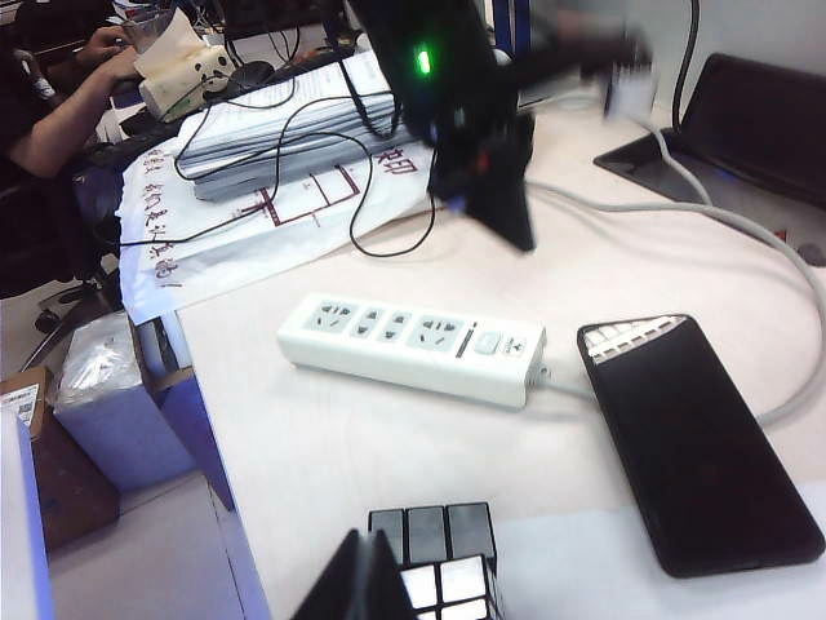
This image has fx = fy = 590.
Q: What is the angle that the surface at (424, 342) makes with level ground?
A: 1 degree
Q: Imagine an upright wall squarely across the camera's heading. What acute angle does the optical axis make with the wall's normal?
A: 39 degrees
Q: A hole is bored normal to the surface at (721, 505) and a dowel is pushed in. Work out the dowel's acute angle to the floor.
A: 86 degrees
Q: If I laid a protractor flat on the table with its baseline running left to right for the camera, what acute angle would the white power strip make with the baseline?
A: 23 degrees
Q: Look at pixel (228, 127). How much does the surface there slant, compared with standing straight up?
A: 89 degrees
